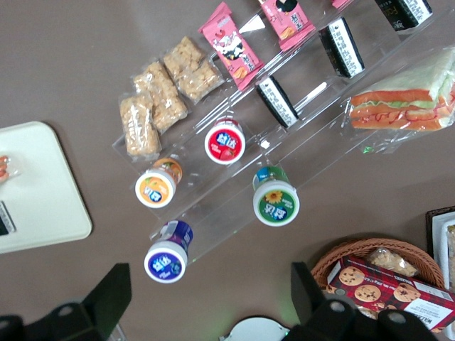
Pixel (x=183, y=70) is 0.031 metres above the table.
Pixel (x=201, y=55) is 0.030 metres above the table.
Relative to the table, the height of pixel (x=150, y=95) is 0.040 metres.
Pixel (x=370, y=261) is 0.041 metres above the table.
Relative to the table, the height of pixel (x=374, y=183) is 0.000 metres.
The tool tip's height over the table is 0.402 metres.
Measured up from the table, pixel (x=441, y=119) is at 0.253 metres.
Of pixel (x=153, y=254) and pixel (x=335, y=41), pixel (x=335, y=41) is lower.
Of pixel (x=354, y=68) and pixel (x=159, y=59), pixel (x=354, y=68) is higher.
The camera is 0.533 metres above the table.
